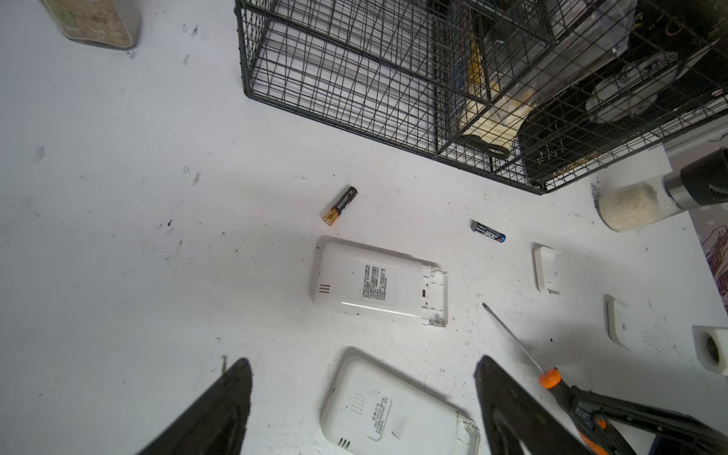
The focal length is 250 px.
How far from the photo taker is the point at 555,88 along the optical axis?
220 mm

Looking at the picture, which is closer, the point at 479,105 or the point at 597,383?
the point at 479,105

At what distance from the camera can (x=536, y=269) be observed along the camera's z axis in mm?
316

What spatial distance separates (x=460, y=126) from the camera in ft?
0.918

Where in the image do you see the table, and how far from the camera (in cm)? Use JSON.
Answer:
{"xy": [118, 236], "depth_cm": 18.4}

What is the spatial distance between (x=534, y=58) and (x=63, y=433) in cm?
38.3

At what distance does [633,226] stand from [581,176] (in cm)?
15.0

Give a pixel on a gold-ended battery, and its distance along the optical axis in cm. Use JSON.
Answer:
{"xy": [340, 206], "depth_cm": 24.0}

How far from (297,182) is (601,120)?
1.116 ft

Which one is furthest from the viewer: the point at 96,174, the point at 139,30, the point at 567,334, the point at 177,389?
the point at 567,334

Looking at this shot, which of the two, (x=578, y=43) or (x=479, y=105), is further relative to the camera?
(x=479, y=105)

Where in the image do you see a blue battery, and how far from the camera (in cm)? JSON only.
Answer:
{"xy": [487, 231], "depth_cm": 29.6}

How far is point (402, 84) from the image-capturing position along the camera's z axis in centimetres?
32.9

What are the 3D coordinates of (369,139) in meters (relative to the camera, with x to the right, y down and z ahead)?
(0.008, -0.087, 0.290)

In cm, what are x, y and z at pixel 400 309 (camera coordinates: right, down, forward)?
(3.3, 7.1, 22.0)

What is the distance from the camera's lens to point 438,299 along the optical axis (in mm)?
243

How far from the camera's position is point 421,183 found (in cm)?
29.5

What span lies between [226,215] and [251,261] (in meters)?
0.041

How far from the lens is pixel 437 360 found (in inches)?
9.30

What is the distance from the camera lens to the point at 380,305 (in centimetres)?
21.6
